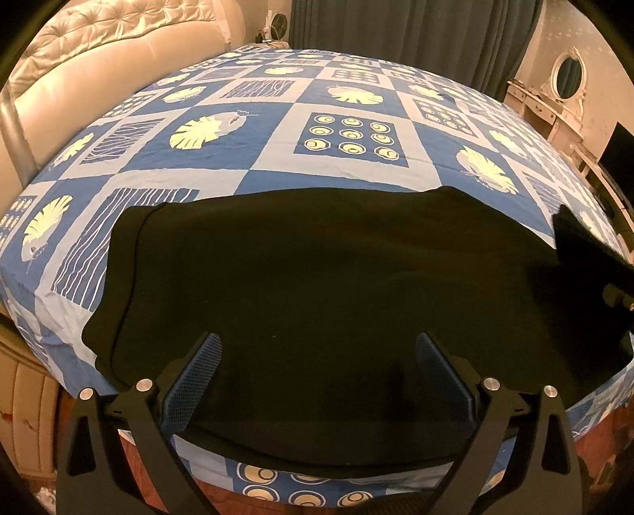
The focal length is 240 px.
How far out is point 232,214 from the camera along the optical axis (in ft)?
0.544

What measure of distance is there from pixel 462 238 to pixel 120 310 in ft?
0.913

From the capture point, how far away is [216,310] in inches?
5.37

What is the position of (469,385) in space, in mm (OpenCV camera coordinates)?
(54, 43, 65)

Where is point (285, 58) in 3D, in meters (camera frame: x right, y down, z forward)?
(-0.142, -0.902, 0.775)

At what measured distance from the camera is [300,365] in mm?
123

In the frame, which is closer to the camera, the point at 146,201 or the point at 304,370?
the point at 304,370

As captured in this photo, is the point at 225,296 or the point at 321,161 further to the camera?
the point at 321,161

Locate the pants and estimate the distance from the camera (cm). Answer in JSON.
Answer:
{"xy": [317, 269], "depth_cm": 15.5}

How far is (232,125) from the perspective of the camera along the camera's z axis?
32.1 centimetres

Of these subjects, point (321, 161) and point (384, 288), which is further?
point (321, 161)

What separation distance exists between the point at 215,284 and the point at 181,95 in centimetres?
63.4

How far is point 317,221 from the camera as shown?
0.561 feet

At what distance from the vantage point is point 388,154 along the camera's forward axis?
0.938 feet

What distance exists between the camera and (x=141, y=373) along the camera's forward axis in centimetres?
10.9

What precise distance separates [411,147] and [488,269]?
22.6 centimetres

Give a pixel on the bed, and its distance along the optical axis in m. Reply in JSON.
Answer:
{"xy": [357, 166], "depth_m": 0.262}

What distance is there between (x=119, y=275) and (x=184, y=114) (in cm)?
39.9

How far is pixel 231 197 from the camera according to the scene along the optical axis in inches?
7.42
